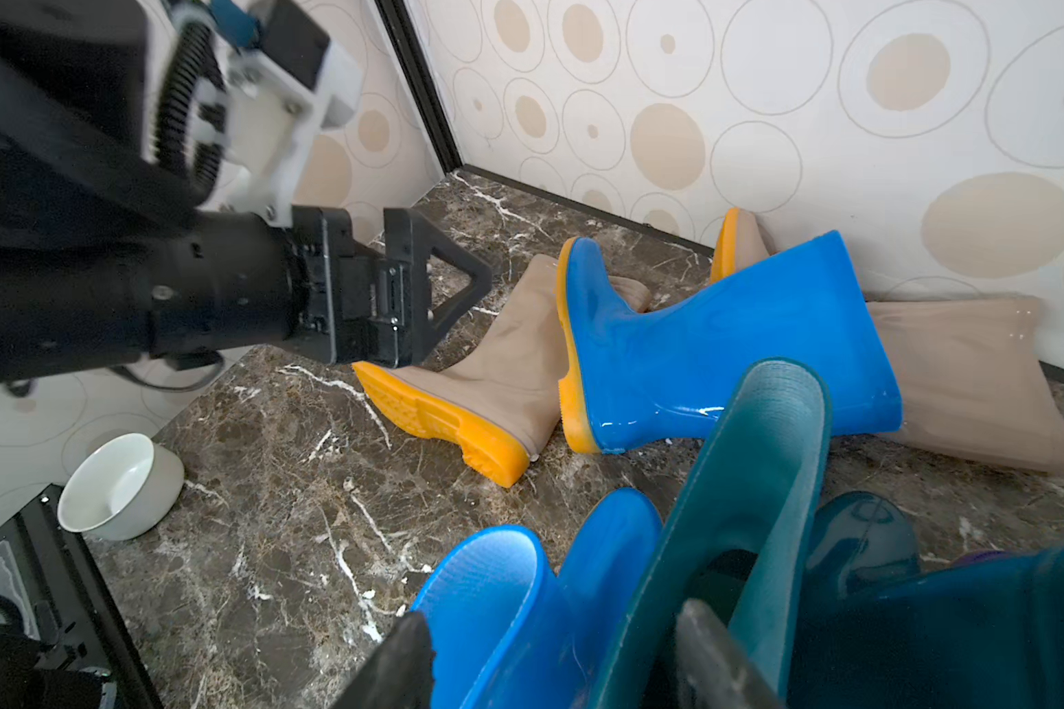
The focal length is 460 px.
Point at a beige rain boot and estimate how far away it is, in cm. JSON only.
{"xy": [978, 403], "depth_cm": 39.6}
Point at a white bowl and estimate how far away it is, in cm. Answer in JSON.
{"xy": [123, 506], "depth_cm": 54.3}
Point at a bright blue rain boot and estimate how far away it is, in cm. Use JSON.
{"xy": [658, 368], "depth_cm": 43.3}
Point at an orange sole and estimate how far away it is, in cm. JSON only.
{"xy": [429, 417], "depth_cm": 47.6}
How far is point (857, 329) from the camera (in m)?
0.376
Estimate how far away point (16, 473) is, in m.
0.563
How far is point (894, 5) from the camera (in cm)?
36.3
